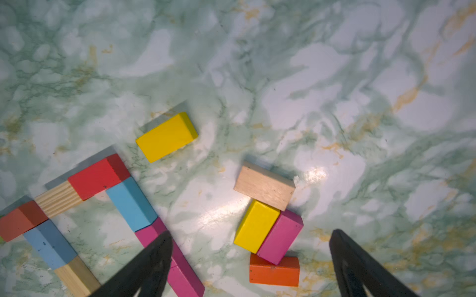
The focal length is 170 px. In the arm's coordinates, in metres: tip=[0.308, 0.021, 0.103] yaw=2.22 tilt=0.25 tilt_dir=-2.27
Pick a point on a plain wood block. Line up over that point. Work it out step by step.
Plain wood block: pixel (260, 184)
Where the gripper would land: (252, 179)
Error right in the picture ≈ 0.008 m
Error up in the picture ≈ -0.005 m
Picture right, in the arm's axes = (cos(yaw), sin(yaw)) = (cos(2.22), sin(2.22)) = (-0.605, 0.797)
Picture up, in the arm's axes = (-sin(yaw), cos(yaw)) = (-0.797, -0.605)
Move = error right × picture right + error up × picture up = 0.008 × (-0.605, 0.797) + (-0.005) × (-0.797, -0.605) = (-0.001, 0.009) m
Goal = tip + move = (0.308, 0.021) + (-0.001, 0.009) = (0.307, 0.030) m
Distance to move = √((-0.001)² + 0.009²) = 0.009 m
Lined up to begin with (within 0.02 m)? 0.009 < 0.02, so yes
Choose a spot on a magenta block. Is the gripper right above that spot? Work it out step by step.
Magenta block: pixel (288, 226)
Where the gripper would land: (252, 179)
Error right in the picture ≈ 0.040 m
Error up in the picture ≈ -0.052 m
Picture right, in the arm's axes = (cos(yaw), sin(yaw)) = (cos(2.22), sin(2.22)) = (-0.605, 0.797)
Picture up, in the arm's axes = (-sin(yaw), cos(yaw)) = (-0.797, -0.605)
Move = error right × picture right + error up × picture up = 0.040 × (-0.605, 0.797) + (-0.052) × (-0.797, -0.605) = (0.017, 0.063) m
Goal = tip + move = (0.308, 0.021) + (0.017, 0.063) = (0.325, 0.084) m
Distance to move = √(0.017² + 0.063²) = 0.065 m
Lined up (within 0.02 m)? 0.065 ≥ 0.02, so no
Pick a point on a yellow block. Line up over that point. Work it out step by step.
Yellow block: pixel (176, 133)
Where the gripper would land: (252, 179)
Error right in the picture ≈ -0.078 m
Error up in the picture ≈ 0.045 m
Picture right, in the arm's axes = (cos(yaw), sin(yaw)) = (cos(2.22), sin(2.22)) = (-0.605, 0.797)
Picture up, in the arm's axes = (-sin(yaw), cos(yaw)) = (-0.797, -0.605)
Move = error right × picture right + error up × picture up = -0.078 × (-0.605, 0.797) + 0.045 × (-0.797, -0.605) = (0.011, -0.089) m
Goal = tip + move = (0.308, 0.021) + (0.011, -0.089) = (0.319, -0.068) m
Distance to move = √(0.011² + (-0.089)²) = 0.090 m
Lined up to begin with (within 0.02 m)? 0.090 ≥ 0.02, so no
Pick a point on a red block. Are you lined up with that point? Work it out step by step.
Red block: pixel (108, 172)
Where the gripper would land: (252, 179)
Error right in the picture ≈ -0.162 m
Error up in the picture ≈ 0.002 m
Picture right, in the arm's axes = (cos(yaw), sin(yaw)) = (cos(2.22), sin(2.22)) = (-0.605, 0.797)
Picture up, in the arm's axes = (-sin(yaw), cos(yaw)) = (-0.797, -0.605)
Move = error right × picture right + error up × picture up = -0.162 × (-0.605, 0.797) + 0.002 × (-0.797, -0.605) = (0.096, -0.130) m
Goal = tip + move = (0.308, 0.021) + (0.096, -0.130) = (0.404, -0.109) m
Distance to move = √(0.096² + (-0.130)²) = 0.162 m
Lined up (within 0.02 m)? 0.162 ≥ 0.02, so no
